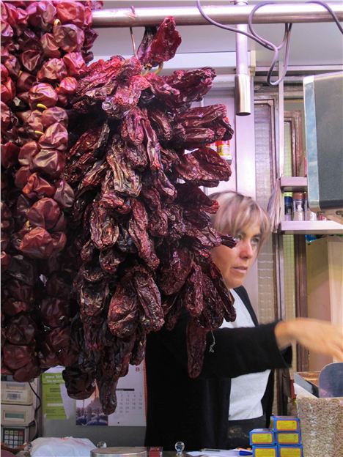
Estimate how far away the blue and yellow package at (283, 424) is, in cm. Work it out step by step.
Endpoints: (270, 423), (299, 423)
True span ≈ 6.2 cm
Span in the image = 299 - 270 = 29 px
Focal length ≈ 530 px
Distance = focal length × true span / span in the image = 530 × 6.2 / 29 = 113.3 cm
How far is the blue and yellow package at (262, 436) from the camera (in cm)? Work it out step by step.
Endpoints: (249, 437), (274, 437)
True span ≈ 5.7 cm
Span in the image = 274 - 249 = 25 px
Distance = focal length × true span / span in the image = 530 × 5.7 / 25 = 120.8 cm
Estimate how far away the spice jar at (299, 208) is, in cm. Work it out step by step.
Endpoints: (298, 192), (298, 220)
True span ≈ 10.8 cm
Span in the image = 220 - 192 = 28 px
Distance = focal length × true span / span in the image = 530 × 10.8 / 28 = 204.4 cm
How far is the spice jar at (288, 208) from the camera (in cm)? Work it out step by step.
Endpoints: (288, 193), (288, 220)
True span ≈ 10.4 cm
Span in the image = 220 - 193 = 27 px
Distance = focal length × true span / span in the image = 530 × 10.4 / 27 = 204.1 cm
